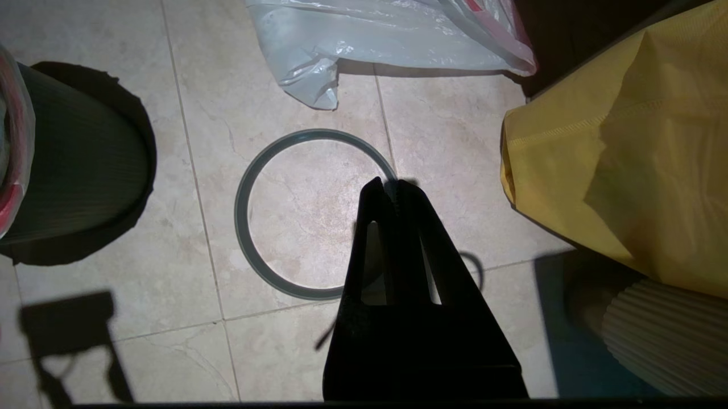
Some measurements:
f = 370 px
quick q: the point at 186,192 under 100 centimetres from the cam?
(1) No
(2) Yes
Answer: 2
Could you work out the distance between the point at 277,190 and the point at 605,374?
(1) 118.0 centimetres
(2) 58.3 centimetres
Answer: 2
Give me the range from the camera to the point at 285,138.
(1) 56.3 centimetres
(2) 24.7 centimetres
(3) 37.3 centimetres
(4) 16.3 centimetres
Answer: 1
